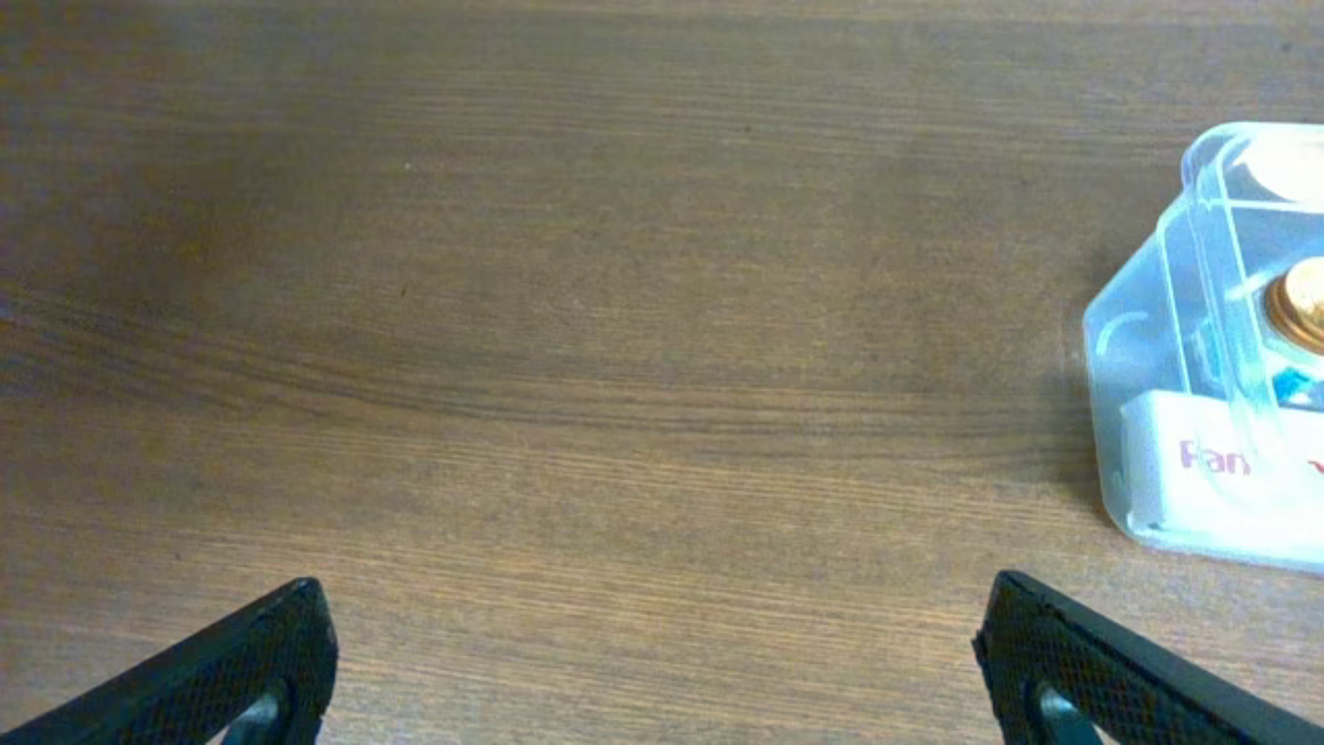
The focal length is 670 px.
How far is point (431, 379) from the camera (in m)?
0.322
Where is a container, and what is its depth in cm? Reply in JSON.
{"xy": [1211, 433], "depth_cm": 25.0}
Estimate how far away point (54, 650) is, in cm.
28.1
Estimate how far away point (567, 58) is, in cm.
41.0
